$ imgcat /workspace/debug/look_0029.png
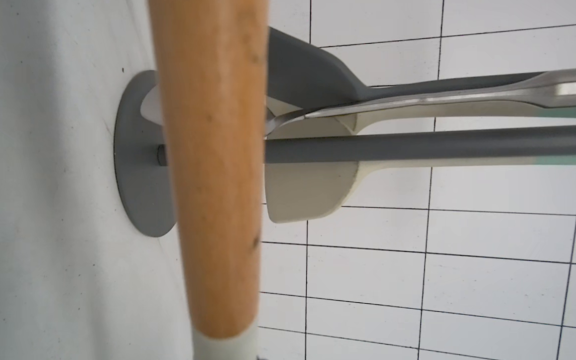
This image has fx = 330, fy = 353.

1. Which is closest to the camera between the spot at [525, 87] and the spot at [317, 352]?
Going with the spot at [525, 87].
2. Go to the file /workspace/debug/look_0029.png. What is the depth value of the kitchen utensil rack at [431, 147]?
Approximately 27.3 centimetres.
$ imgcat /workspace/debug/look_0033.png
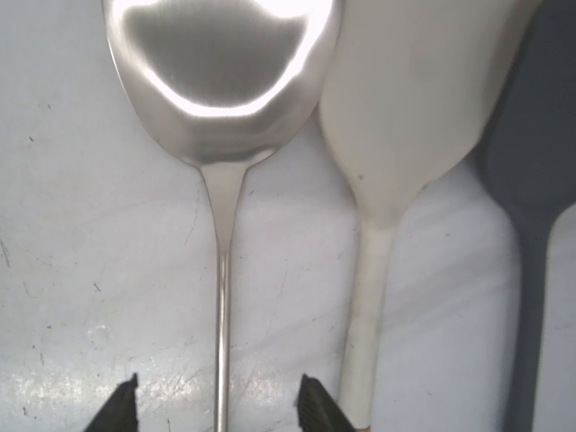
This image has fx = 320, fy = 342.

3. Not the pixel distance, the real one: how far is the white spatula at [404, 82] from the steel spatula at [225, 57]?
That's roughly 7.7 centimetres.
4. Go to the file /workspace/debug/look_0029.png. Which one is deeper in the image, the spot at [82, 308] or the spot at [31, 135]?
The more distant is the spot at [82, 308].
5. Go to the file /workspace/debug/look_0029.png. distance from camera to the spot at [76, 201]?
The spot at [76, 201] sits about 18.6 centimetres away.
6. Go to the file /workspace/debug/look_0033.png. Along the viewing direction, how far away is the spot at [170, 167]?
Estimated at 15.5 centimetres.
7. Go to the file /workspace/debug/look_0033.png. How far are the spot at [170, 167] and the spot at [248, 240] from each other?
About 5.4 centimetres.
